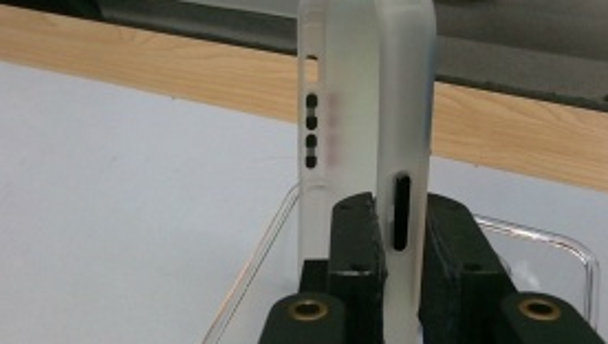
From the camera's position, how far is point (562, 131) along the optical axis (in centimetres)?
30.1

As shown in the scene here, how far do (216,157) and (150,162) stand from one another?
0.127 ft

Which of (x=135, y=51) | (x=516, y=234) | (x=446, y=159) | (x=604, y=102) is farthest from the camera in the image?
(x=604, y=102)

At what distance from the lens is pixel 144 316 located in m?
0.219

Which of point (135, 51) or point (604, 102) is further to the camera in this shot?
point (604, 102)

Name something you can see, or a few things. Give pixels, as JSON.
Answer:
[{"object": "translucent phone case", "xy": [364, 73]}]

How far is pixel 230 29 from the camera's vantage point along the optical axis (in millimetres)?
1573

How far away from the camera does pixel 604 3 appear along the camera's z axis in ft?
5.067

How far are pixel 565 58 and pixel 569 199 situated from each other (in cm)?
133.1

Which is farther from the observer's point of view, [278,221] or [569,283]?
[278,221]

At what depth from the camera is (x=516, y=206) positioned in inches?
9.43

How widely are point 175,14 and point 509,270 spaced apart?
163.0cm

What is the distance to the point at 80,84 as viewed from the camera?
0.354m

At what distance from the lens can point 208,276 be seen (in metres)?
0.230

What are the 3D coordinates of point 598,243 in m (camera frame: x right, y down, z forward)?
(0.143, 0.035, 0.217)

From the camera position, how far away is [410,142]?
2.84 inches

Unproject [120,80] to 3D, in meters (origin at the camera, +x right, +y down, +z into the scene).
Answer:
(-0.141, -0.070, 0.393)

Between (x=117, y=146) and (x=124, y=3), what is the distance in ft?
5.211
